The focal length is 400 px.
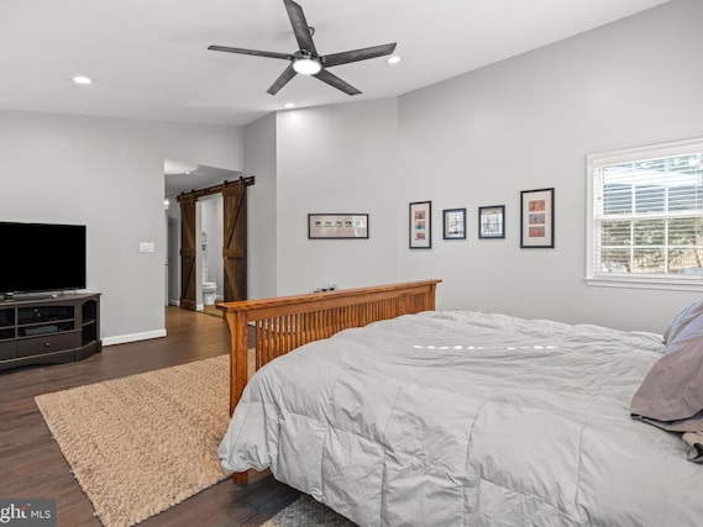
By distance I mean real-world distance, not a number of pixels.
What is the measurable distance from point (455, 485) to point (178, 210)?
8077 mm

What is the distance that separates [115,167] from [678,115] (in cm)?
574

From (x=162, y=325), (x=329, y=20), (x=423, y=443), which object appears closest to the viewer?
(x=423, y=443)

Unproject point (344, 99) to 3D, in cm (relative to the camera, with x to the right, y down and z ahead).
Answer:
(-9, -203, 501)

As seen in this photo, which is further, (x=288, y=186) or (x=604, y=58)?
(x=288, y=186)

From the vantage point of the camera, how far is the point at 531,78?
3970mm

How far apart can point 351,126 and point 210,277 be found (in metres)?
5.74

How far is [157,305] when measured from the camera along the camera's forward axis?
5316 mm

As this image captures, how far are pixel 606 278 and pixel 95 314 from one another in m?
5.22

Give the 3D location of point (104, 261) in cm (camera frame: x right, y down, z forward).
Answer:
(-291, -3, 489)

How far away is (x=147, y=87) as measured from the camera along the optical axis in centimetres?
418

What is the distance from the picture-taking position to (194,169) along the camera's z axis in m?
6.02

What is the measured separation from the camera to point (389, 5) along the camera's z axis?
306 cm

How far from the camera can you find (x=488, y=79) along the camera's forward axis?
4282 millimetres

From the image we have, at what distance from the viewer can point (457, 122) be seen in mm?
4554

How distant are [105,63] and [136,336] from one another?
3077mm

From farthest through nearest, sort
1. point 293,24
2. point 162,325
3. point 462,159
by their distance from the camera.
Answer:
point 162,325 > point 462,159 > point 293,24

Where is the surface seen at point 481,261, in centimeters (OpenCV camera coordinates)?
(143, -3, 439)

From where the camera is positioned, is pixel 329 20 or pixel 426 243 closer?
pixel 329 20

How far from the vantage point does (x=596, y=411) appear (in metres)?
1.22

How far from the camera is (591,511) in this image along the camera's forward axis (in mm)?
1017

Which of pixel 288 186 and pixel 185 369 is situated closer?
pixel 185 369

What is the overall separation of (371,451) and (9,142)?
16.7 ft
